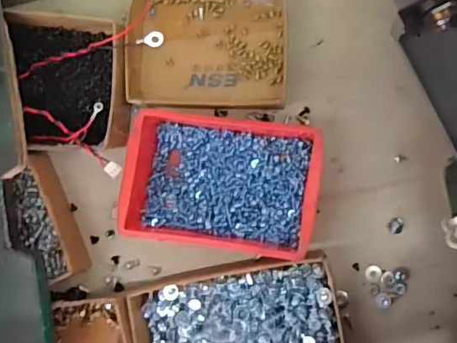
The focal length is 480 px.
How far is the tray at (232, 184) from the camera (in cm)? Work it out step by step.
Endpoints: (123, 171), (319, 196)
True size ≈ 21.1 cm
Apparent size = √((319 − 123)² + (196 − 171)²) = 198 px
Distance from the camera = focal length × true size ÷ apparent size = 480 × 21.1 ÷ 198 = 51.2 cm
